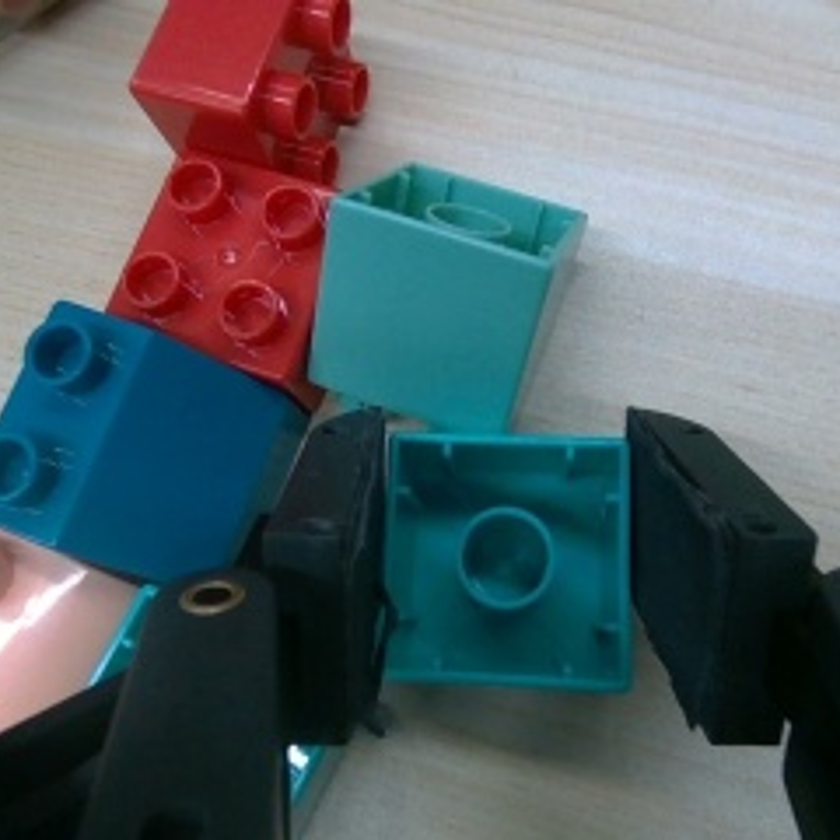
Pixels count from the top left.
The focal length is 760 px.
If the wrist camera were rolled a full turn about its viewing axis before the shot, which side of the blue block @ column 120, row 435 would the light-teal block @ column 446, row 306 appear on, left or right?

Right

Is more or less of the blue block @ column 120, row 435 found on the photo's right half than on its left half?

Less

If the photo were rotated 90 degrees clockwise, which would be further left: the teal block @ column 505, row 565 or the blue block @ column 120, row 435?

The teal block

